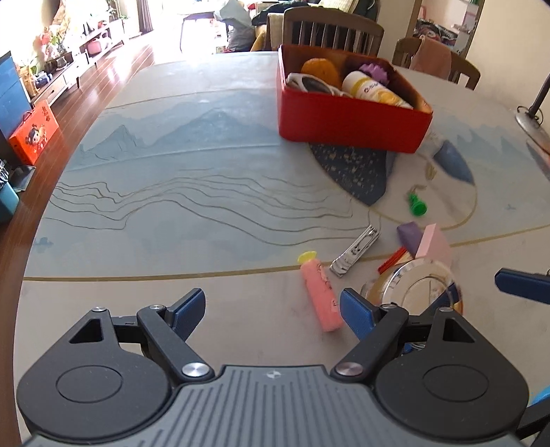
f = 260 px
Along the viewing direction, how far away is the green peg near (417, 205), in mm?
Close to 229 millimeters.
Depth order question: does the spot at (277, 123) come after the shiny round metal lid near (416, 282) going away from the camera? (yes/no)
yes
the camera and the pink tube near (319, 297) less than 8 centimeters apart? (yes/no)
no
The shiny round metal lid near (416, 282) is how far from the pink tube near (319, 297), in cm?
That's roughly 7 centimeters.
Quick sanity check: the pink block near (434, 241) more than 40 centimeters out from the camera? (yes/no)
no
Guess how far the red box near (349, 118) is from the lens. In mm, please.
Maybe 256 millimeters.
